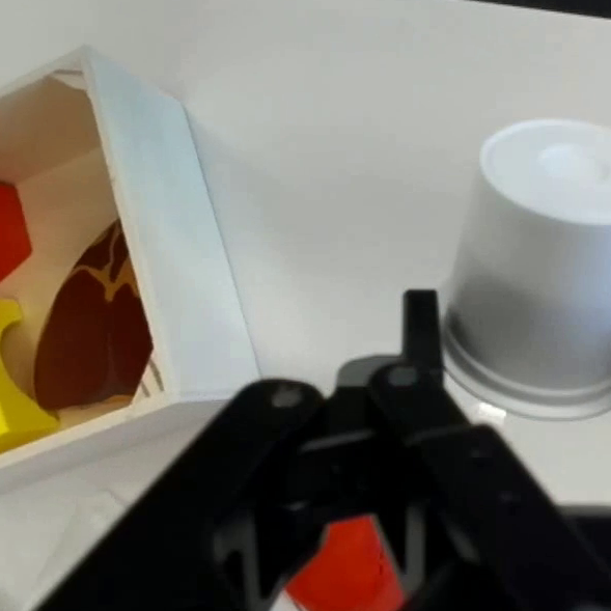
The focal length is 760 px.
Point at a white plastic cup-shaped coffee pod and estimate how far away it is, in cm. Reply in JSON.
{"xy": [562, 272], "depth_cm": 13.8}
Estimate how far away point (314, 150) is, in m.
0.309
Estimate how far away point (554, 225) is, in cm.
13.5
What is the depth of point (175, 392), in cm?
23.9
